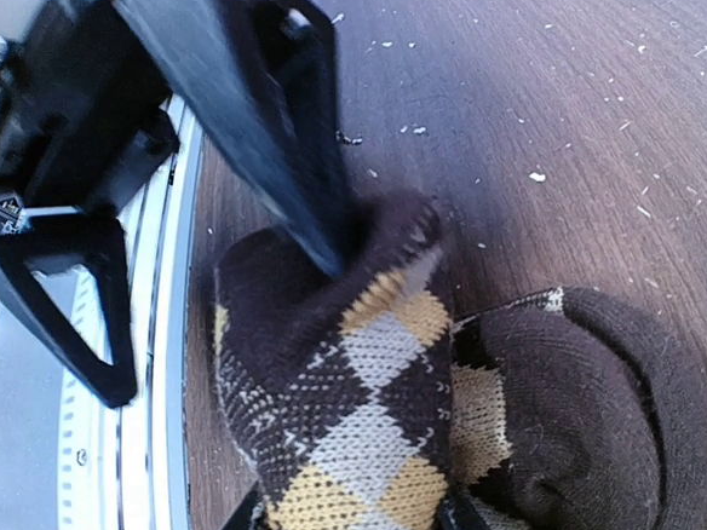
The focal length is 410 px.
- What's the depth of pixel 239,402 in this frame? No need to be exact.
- roughly 7 centimetres
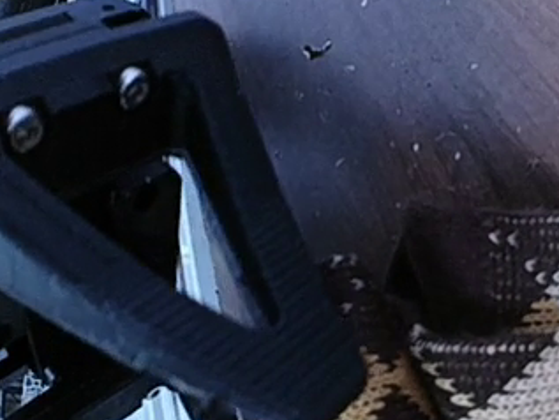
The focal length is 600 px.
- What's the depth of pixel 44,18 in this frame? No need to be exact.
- roughly 12 centimetres
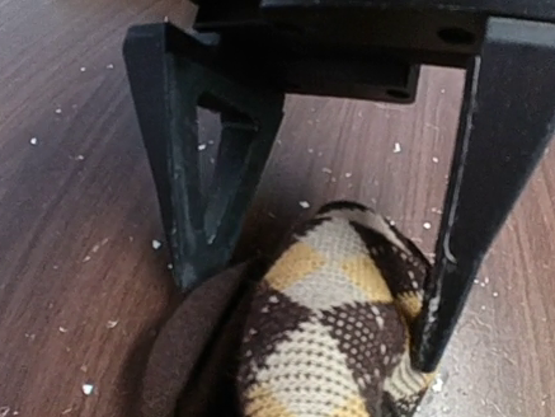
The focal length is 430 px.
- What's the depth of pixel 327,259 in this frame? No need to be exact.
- roughly 9 centimetres
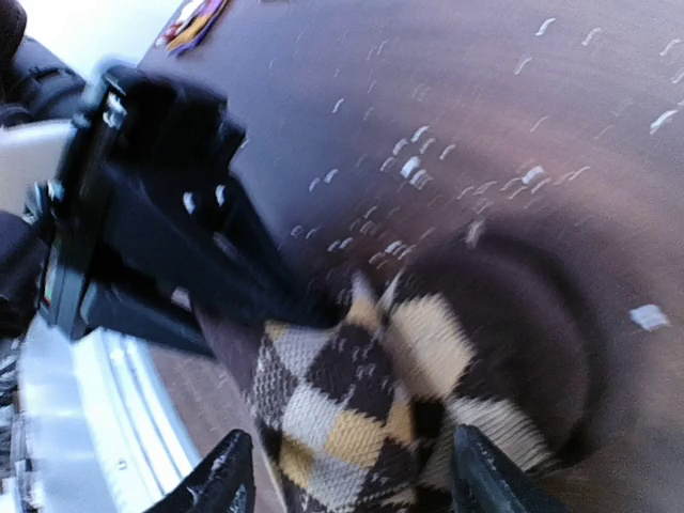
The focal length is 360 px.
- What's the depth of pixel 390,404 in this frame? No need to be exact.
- roughly 9 centimetres
